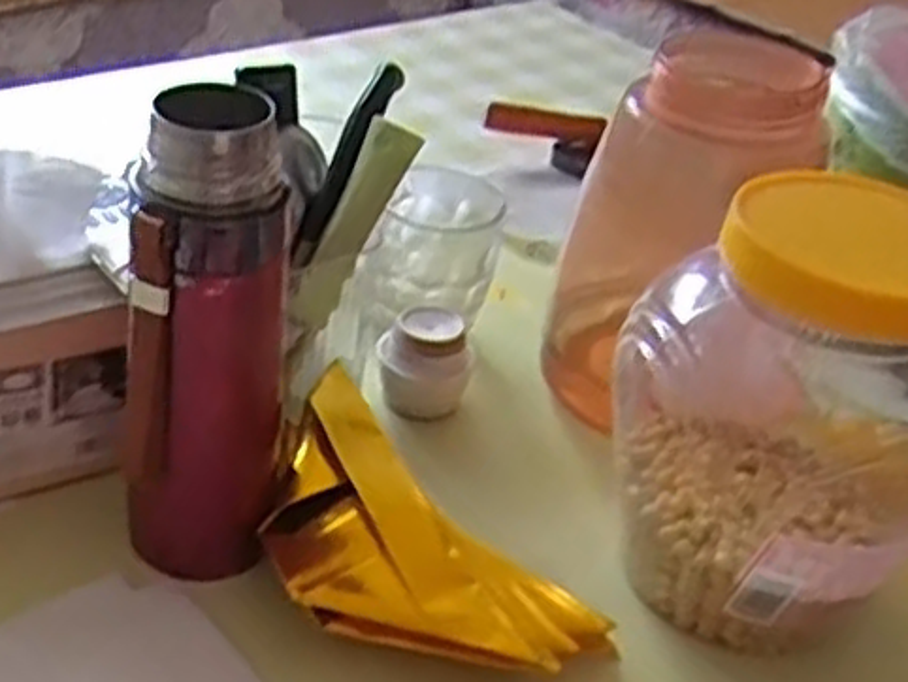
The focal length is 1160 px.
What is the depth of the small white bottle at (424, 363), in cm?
62.8
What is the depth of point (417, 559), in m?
0.473
